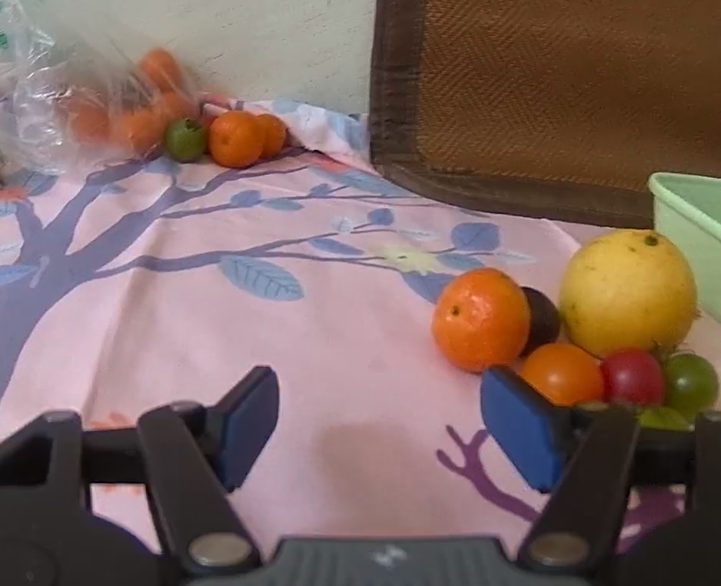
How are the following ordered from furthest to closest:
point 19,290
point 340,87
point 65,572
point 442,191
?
point 340,87 → point 442,191 → point 19,290 → point 65,572

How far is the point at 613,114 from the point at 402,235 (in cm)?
24.5

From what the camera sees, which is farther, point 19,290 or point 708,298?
point 708,298

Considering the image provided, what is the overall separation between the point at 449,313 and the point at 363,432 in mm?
55

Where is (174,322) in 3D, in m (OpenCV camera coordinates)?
(-0.073, 0.012, 0.216)

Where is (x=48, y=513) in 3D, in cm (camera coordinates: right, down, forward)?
(-4.2, 3.0, 6.5)

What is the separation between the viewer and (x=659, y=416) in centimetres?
17.5

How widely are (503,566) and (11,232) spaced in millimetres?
272

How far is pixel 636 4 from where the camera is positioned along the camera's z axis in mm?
375

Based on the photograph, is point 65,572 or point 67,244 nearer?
point 65,572

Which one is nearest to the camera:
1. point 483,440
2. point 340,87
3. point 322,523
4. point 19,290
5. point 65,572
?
point 65,572

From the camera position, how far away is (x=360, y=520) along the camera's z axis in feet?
0.52

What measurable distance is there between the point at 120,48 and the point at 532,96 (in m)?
0.33

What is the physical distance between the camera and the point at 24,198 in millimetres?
277

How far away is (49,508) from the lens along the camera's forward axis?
66 millimetres

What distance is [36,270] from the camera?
22.3cm

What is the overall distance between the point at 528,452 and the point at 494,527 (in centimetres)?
6.2

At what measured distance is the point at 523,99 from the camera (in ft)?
1.38

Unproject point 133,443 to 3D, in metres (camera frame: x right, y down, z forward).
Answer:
(-0.039, 0.027, 0.092)

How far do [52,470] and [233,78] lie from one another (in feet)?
1.29

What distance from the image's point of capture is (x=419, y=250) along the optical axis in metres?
0.30

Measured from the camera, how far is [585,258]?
0.23 meters

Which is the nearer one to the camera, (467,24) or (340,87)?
(467,24)
